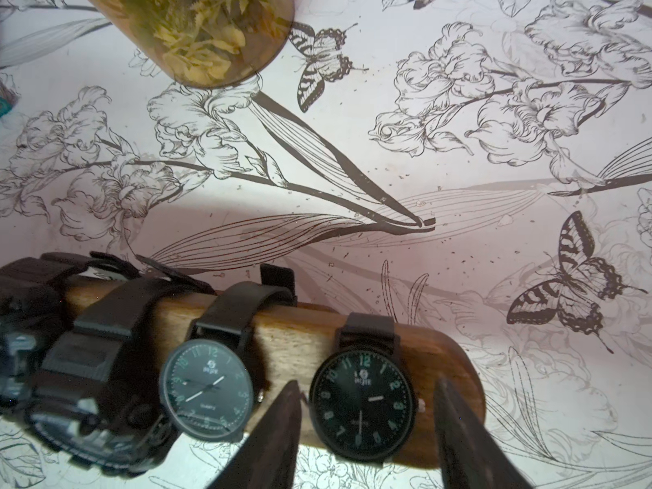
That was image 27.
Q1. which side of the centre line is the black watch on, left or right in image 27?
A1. Left

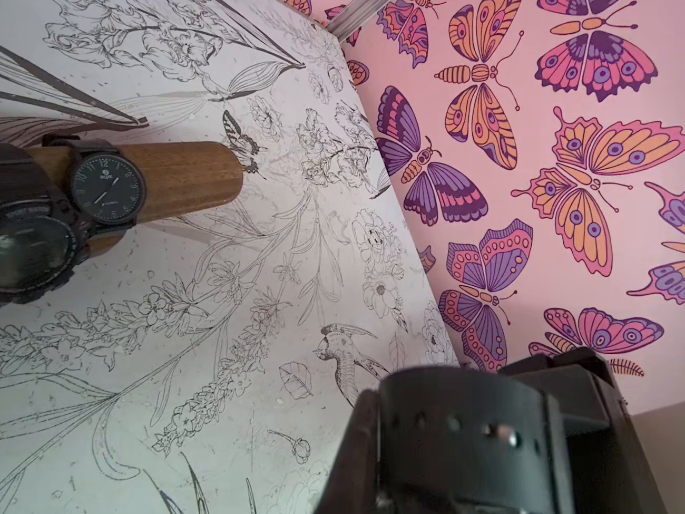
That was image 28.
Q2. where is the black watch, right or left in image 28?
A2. Left

